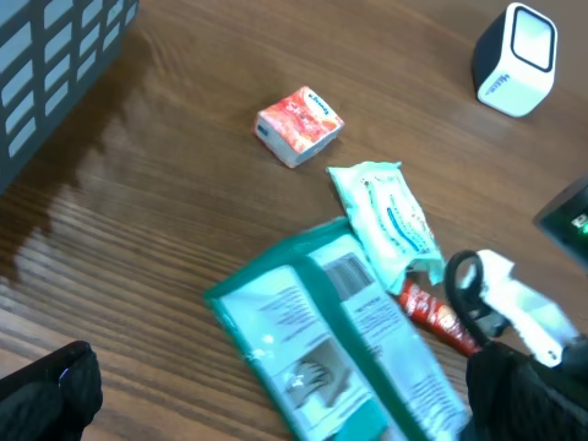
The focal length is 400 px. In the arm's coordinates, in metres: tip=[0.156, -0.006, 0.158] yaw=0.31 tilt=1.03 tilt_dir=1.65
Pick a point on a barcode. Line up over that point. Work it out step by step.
Barcode: at (347, 273)
Spot straight below the gripper: (181, 415)
Offset right in the picture: about 0.109 m
Offset up in the picture: about 0.102 m
Picture right, in the arm's axes = (cos(yaw), sin(yaw)) = (cos(0.31), sin(0.31)) = (0.952, 0.305)
Picture up, in the arm's axes = (-sin(yaw), cos(yaw)) = (-0.305, 0.952)
Move = offset right * picture right + offset up * picture up = 0.109 * (0.952, 0.305) + 0.102 * (-0.305, 0.952) = (0.073, 0.130) m
Goal = tip + move = (0.156, -0.006) + (0.073, 0.130) = (0.229, 0.124) m
Distance to move = sqrt(0.073^2 + 0.130^2) = 0.149 m
Lined up to begin with (within 0.02 m)? 0.149 >= 0.02, so no
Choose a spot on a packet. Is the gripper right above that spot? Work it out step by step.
Packet: at (382, 208)
Spot straight below the gripper: (181, 415)
Offset right in the picture: about 0.140 m
Offset up in the picture: about 0.160 m
Picture right, in the arm's axes = (cos(yaw), sin(yaw)) = (cos(0.31), sin(0.31)) = (0.952, 0.305)
Picture up, in the arm's axes = (-sin(yaw), cos(yaw)) = (-0.305, 0.952)
Move = offset right * picture right + offset up * picture up = 0.140 * (0.952, 0.305) + 0.160 * (-0.305, 0.952) = (0.084, 0.195) m
Goal = tip + move = (0.156, -0.006) + (0.084, 0.195) = (0.240, 0.189) m
Distance to move = sqrt(0.084^2 + 0.195^2) = 0.212 m
Lined up (within 0.02 m)? 0.212 >= 0.02, so no
